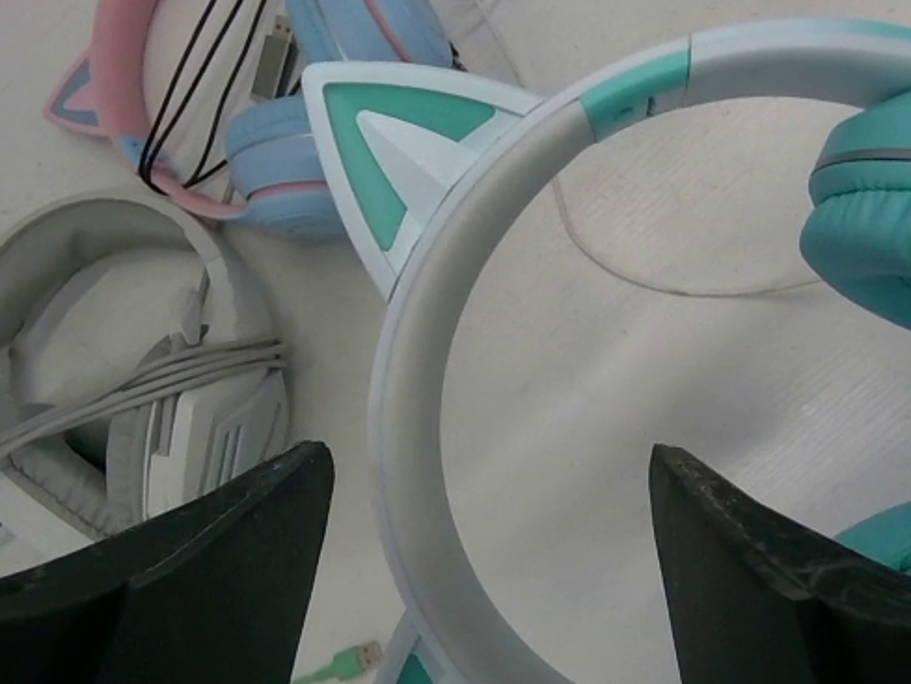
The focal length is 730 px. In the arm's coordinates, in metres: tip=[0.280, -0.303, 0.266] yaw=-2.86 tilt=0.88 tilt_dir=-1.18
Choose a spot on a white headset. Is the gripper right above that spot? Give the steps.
White headset: pixel (198, 412)
Spot straight below the gripper: (567, 403)
Error right in the image ≈ -0.162 m
Error up in the image ≈ -0.001 m
Image right, in the arm's axes = (cos(yaw), sin(yaw)) = (cos(-2.86), sin(-2.86)) = (-0.961, -0.278)
Image up, in the arm's axes = (-sin(yaw), cos(yaw)) = (0.278, -0.961)
Move = error right × image right + error up × image up = -0.162 × (-0.961, -0.278) + (-0.001) × (0.278, -0.961) = (0.155, 0.046) m
New position = tip + move = (0.280, -0.303) + (0.155, 0.046) = (0.435, -0.257) m
Distance to move = √(0.155² + 0.046²) = 0.162 m
Lined up (within 0.02 m)? 0.162 ≥ 0.02, so no
